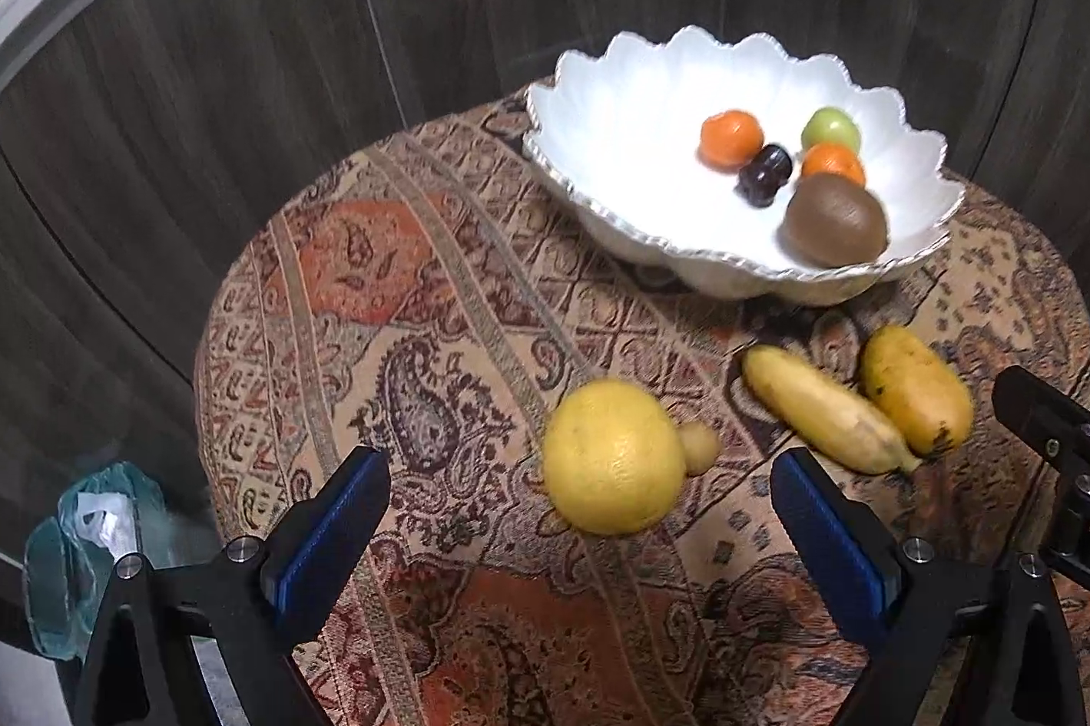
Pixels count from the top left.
To get the patterned cloth at column 421, row 306 over to the lemon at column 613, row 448, would it have to move closer to the camera or farther from the camera? closer
in the image, relative to the patterned cloth at column 421, row 306, is the green fruit at column 830, row 123 left or right? right
Hey, how would you shift the green fruit at column 830, row 123 so it ends up where the lemon at column 613, row 448 is? Use the camera's left/right, up/down and forward/back. [metres] left 0.166 m, then down 0.182 m, then back 0.124 m
depth check: moving the patterned cloth at column 421, row 306 to the small yellow fruit at column 916, row 390, does it go closer to the camera or farther from it? closer
Image question: is the lemon up or down from the patterned cloth at column 421, row 306? down
From the viewpoint of the camera, is the small yellow fruit at column 916, row 390 to the right or left of the lemon? right
The lemon narrower than 0.12 m? Return a boolean. true
